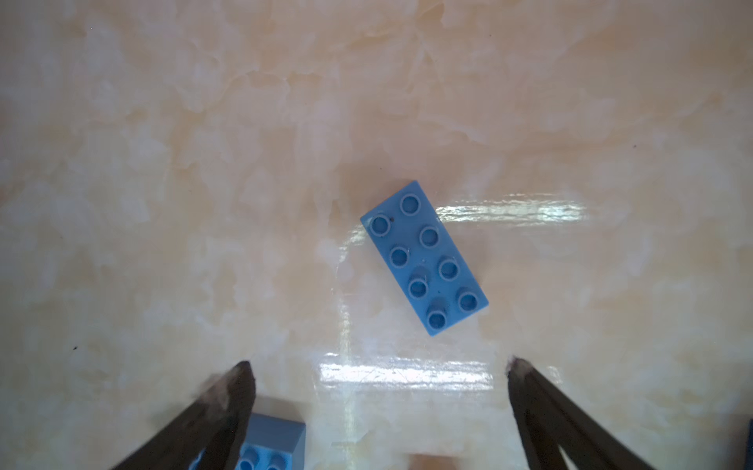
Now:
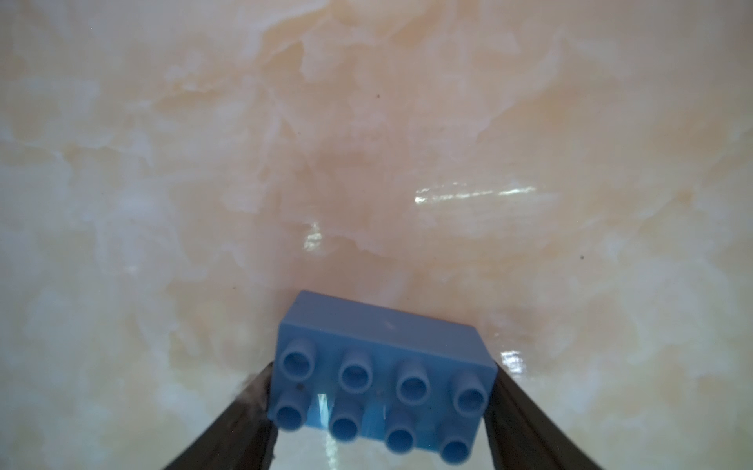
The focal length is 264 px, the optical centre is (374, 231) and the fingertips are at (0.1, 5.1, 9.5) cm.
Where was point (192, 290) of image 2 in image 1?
[352, 169]
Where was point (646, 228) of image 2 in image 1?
[685, 123]
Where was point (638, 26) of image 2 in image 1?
out of view
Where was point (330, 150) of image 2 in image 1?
[455, 72]
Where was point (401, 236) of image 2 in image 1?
[500, 130]
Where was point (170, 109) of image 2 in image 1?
[356, 48]
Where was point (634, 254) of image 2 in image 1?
[677, 144]
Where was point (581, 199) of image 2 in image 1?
[633, 102]
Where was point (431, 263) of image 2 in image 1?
[520, 150]
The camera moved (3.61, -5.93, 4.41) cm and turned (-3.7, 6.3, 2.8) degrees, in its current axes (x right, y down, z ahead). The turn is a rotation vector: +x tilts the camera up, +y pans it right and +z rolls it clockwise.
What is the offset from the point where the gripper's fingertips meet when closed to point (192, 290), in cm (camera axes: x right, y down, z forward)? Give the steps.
Match in image 1: (352, 169)
Lens distortion: small
Without the rotation = (352, 169) rotated by (3.7, -6.3, -2.8) degrees = (318, 151)
Disparity in y = 151 − 290 = -139 px
Pixels from centre = 151 − 231 = -80 px
Depth = (focal length × move down − pixels from centre × move ahead) ÷ disparity = (264 × (-5.93) − (-80) × 4.41) ÷ (-139) = (-1565.52 − (-352.8)) ÷ (-139) = -1212.72 ÷ (-139) = 8.7 cm
Right of the camera ≈ -6.0 cm
Down from the camera ≈ 1.8 cm
From the fingertips = (right, down, depth) − fingertips = (-6.0, 1.8, 8.7) − (0.1, 5.1, 9.5) = (-6.1, -3.3, -0.8) cm
Would closing now pinch that exact spot? no
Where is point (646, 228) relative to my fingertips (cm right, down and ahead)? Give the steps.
Match in image 1: (685, 123)
Lens distortion: small
Without the rotation = (685, 123) rotated by (3.7, -6.3, -2.8) degrees = (625, 103)
Disparity in y = 103 − 228 = -125 px
Pixels from centre = 103 − 231 = -128 px
Depth = (focal length × move down − pixels from centre × move ahead) ÷ disparity = (264 × (-5.93) − (-128) × 4.41) ÷ (-125) = (-1565.52 − (-564.48)) ÷ (-125) = -1001.04 ÷ (-125) = 8.0 cm
Right of the camera = (x − centre x) × depth ÷ focal length = (646 − 374) × 8.0 ÷ 264 = 8.2 cm
Down from the camera = (y − centre y) × depth ÷ focal length = (228 − 231) × 8.0 ÷ 264 = -0.1 cm
From the fingertips = (right, down, depth) − fingertips = (8.2, -0.1, 8.0) − (0.1, 5.1, 9.5) = (8.1, -5.2, -1.5) cm
Would closing now pinch that exact spot? no
